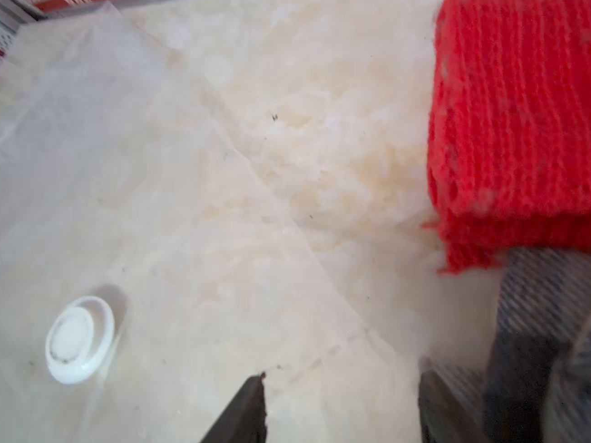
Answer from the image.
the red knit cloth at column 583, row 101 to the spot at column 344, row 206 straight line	123 mm
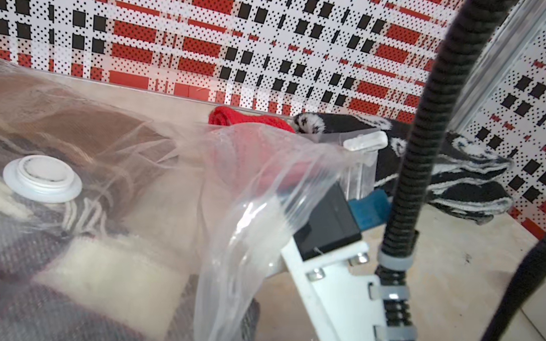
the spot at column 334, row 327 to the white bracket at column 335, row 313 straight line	5 mm
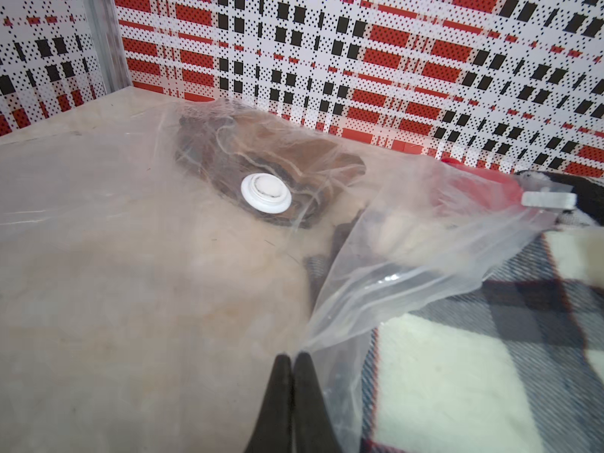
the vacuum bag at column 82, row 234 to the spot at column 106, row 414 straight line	152 mm
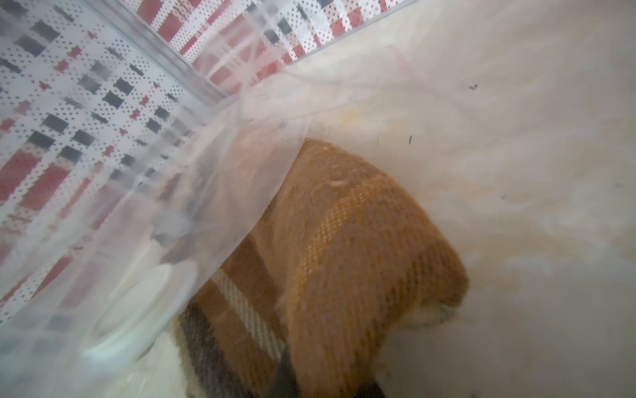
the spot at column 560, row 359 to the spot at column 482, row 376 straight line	25 mm
